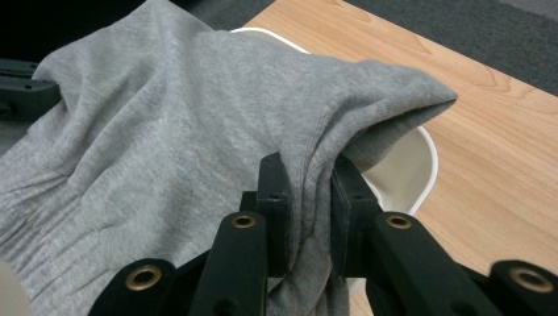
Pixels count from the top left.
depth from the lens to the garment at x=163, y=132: 13 centimetres
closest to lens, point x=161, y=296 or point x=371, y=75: point x=161, y=296
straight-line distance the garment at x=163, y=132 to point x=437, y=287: 12 centimetres
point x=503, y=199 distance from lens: 23 centimetres
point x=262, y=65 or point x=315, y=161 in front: point x=315, y=161
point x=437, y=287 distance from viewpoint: 5 centimetres
